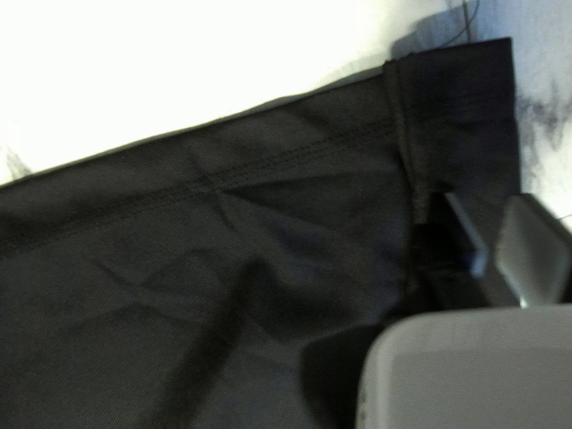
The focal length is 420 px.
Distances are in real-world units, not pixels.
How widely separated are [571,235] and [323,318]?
106 mm

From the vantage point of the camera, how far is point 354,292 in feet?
0.62

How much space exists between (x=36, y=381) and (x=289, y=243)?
0.405ft

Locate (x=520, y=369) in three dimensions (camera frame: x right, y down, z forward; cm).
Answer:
(3.7, 2.4, 6.4)

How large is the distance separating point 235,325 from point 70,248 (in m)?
0.07

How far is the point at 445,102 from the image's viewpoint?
0.16 m

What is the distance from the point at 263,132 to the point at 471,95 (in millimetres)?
84

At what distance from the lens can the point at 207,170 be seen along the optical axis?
0.552 ft

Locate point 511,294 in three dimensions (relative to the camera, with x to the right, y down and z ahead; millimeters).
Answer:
(111, 39, 199)

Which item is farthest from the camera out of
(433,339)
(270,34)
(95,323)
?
(95,323)

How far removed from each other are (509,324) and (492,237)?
127mm

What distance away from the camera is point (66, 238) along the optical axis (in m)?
0.17

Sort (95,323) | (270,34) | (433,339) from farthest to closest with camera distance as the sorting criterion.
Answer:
(95,323), (270,34), (433,339)

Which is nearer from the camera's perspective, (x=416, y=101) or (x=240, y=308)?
(x=416, y=101)

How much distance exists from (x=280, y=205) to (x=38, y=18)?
4.21 inches

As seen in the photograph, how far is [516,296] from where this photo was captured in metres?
0.20

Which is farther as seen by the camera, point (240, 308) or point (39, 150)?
point (240, 308)

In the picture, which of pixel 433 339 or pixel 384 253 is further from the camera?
pixel 384 253

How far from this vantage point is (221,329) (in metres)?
0.19

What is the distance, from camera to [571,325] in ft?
0.23

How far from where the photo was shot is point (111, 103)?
0.524ft

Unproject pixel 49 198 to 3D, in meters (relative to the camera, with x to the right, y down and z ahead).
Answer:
(-0.090, -0.006, 0.165)

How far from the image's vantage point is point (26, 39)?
15.1 centimetres
